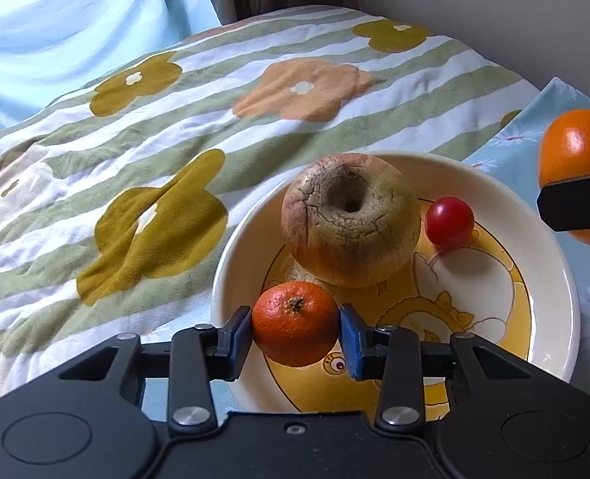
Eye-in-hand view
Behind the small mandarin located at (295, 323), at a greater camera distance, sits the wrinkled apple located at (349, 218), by 31 mm.
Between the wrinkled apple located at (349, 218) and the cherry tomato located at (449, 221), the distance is 73 mm.
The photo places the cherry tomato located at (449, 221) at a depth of 194 mm.
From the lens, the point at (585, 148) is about 95 mm away.
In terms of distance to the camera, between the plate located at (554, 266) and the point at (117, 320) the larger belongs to the point at (117, 320).
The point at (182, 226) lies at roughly 473 mm from the camera.
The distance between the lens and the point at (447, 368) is 92 mm.
